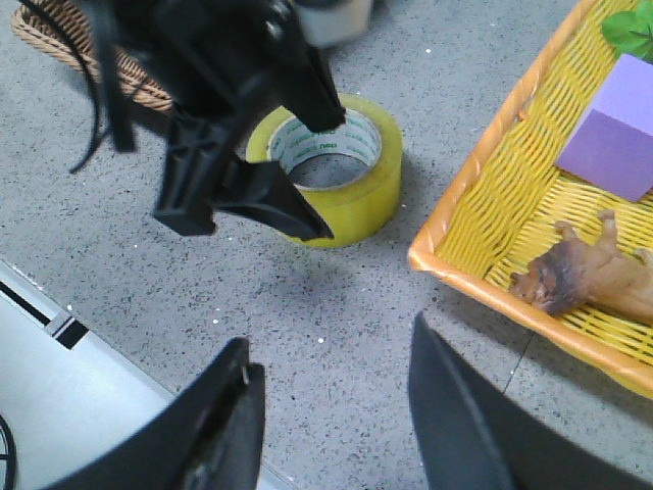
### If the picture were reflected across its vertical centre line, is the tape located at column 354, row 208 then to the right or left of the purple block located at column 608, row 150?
right

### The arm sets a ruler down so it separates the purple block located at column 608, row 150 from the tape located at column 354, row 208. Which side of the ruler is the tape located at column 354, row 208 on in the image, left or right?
left

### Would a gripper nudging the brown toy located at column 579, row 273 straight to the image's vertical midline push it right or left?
left

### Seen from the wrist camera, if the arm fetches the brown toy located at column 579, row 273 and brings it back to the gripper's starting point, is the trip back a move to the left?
yes

